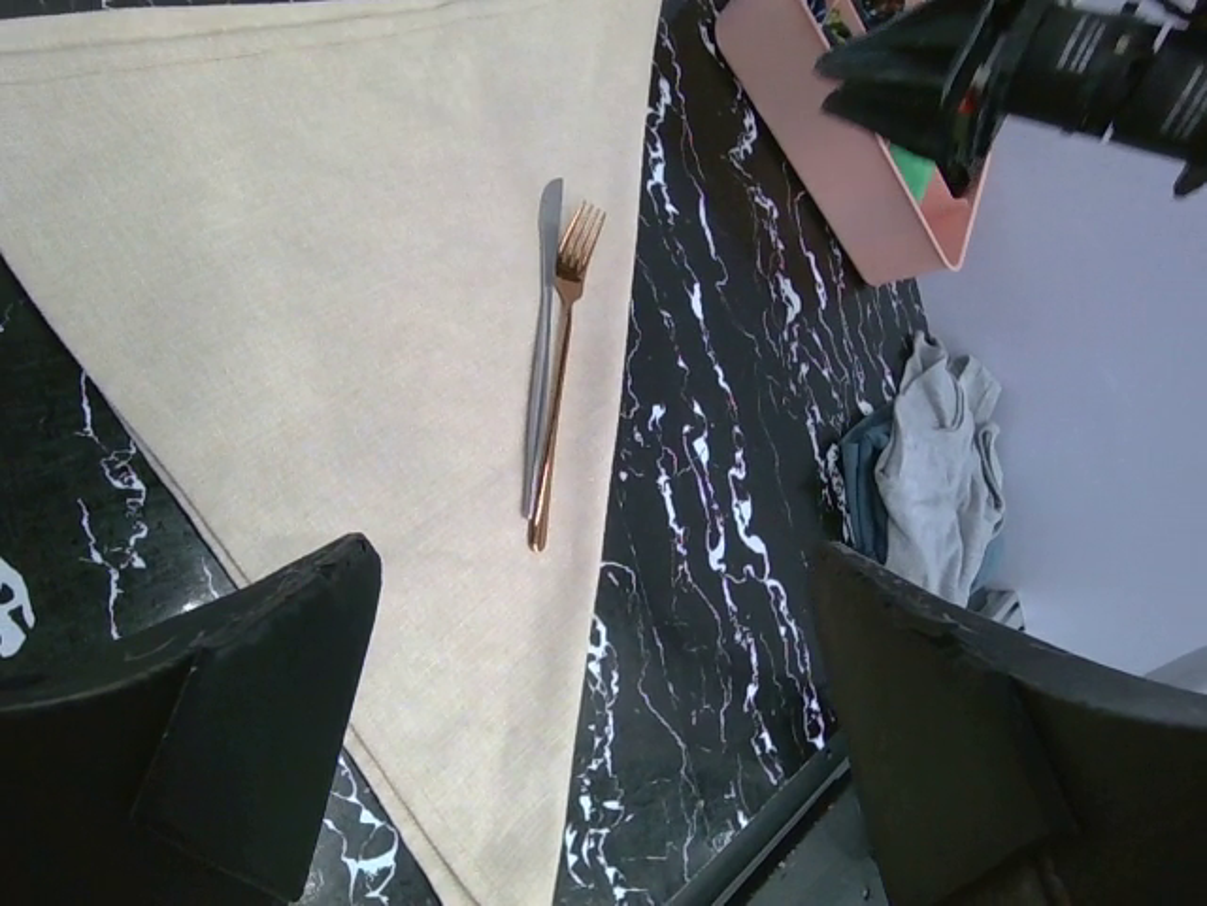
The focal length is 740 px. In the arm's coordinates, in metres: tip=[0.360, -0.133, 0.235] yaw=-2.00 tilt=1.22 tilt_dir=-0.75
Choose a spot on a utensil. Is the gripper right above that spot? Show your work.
Utensil: pixel (576, 250)
Where the gripper would land: (257, 592)
Error right in the picture ≈ 0.162 m
Error up in the picture ≈ 0.219 m
Picture right, in the arm's axes = (cos(yaw), sin(yaw)) = (cos(-2.00), sin(-2.00)) = (-0.416, -0.909)
Picture up, in the arm's axes = (-sin(yaw), cos(yaw)) = (0.909, -0.416)
Move = error right * picture right + error up * picture up = 0.162 * (-0.416, -0.909) + 0.219 * (0.909, -0.416) = (0.132, -0.238) m
Goal = tip + move = (0.360, -0.133) + (0.132, -0.238) = (0.492, -0.371) m
Distance to move = sqrt(0.132^2 + (-0.238)^2) = 0.272 m
Lined up (within 0.02 m)? 0.272 >= 0.02, so no
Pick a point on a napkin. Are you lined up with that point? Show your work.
Napkin: pixel (270, 206)
Where the gripper would land: (257, 592)
Error right in the picture ≈ -0.016 m
Error up in the picture ≈ 0.175 m
Picture right, in the arm's axes = (cos(yaw), sin(yaw)) = (cos(-2.00), sin(-2.00)) = (-0.416, -0.909)
Picture up, in the arm's axes = (-sin(yaw), cos(yaw)) = (0.909, -0.416)
Move = error right * picture right + error up * picture up = -0.016 * (-0.416, -0.909) + 0.175 * (0.909, -0.416) = (0.166, -0.058) m
Goal = tip + move = (0.360, -0.133) + (0.166, -0.058) = (0.526, -0.191) m
Distance to move = sqrt(0.166^2 + (-0.058)^2) = 0.176 m
Lined up (within 0.02 m)? 0.176 >= 0.02, so no
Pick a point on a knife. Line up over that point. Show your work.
Knife: pixel (551, 199)
Where the gripper would land: (257, 592)
Error right in the picture ≈ 0.142 m
Error up in the picture ≈ 0.247 m
Picture right, in the arm's axes = (cos(yaw), sin(yaw)) = (cos(-2.00), sin(-2.00)) = (-0.416, -0.909)
Picture up, in the arm's axes = (-sin(yaw), cos(yaw)) = (0.909, -0.416)
Move = error right * picture right + error up * picture up = 0.142 * (-0.416, -0.909) + 0.247 * (0.909, -0.416) = (0.165, -0.232) m
Goal = tip + move = (0.360, -0.133) + (0.165, -0.232) = (0.525, -0.365) m
Distance to move = sqrt(0.165^2 + (-0.232)^2) = 0.285 m
Lined up before moving (within 0.02 m)? 0.285 >= 0.02, so no
